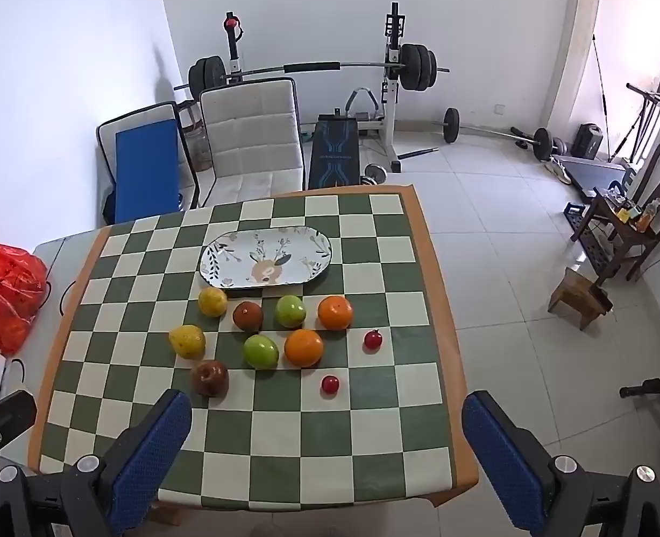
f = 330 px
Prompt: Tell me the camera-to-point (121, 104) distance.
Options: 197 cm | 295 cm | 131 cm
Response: 131 cm

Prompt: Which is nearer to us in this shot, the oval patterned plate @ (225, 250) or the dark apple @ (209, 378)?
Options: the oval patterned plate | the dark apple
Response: the dark apple

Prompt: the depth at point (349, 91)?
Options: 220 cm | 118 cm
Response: 220 cm

